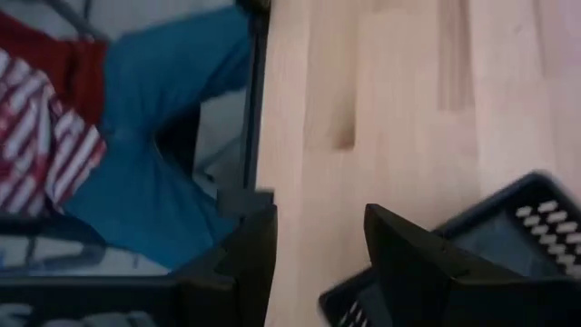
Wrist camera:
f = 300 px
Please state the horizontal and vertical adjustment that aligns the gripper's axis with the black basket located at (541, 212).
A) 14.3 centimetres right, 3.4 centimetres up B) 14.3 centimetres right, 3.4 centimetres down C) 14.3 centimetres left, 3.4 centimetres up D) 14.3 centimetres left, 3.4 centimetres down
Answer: B
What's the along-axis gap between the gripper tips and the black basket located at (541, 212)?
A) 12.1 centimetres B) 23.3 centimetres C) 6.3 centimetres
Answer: C
